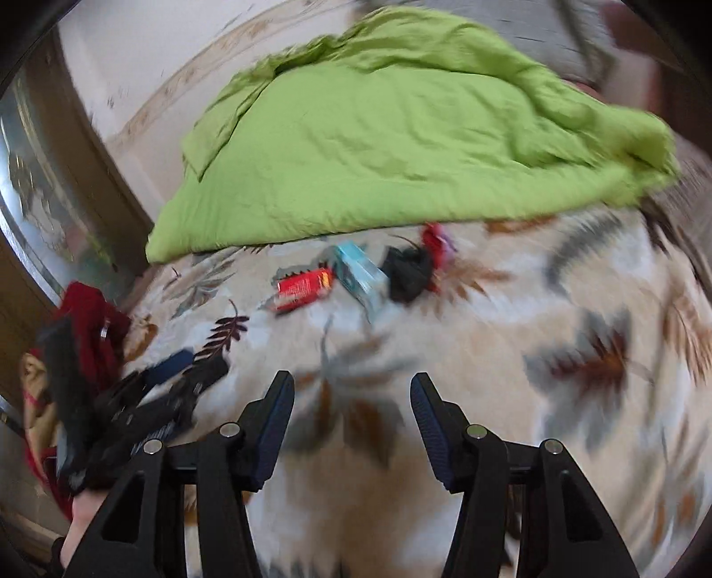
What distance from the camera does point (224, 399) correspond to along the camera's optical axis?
0.919ft

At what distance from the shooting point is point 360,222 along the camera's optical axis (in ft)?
1.334

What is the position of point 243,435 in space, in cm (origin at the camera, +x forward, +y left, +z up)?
(7.4, 3.4, -4.0)

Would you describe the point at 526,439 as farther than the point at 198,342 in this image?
No

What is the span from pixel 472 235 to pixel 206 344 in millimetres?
394

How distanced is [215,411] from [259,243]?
0.328 m

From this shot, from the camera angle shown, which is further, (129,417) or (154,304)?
(154,304)

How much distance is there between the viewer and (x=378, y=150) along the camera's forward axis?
16.03 inches

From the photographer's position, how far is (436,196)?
0.358m

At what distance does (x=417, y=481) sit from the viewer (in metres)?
0.171

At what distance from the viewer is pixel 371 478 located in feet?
0.603

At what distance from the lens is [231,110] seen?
1.466 ft

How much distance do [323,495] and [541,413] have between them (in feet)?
0.615

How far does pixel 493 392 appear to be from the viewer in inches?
7.78

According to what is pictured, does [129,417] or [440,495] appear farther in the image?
[440,495]

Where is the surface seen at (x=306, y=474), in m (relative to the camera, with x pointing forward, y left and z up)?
(0.199, 0.038, -0.142)

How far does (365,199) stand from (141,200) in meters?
1.081

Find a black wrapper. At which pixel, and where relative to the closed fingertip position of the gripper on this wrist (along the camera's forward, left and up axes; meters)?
(407, 271), offset (0.130, -0.053, 0.071)
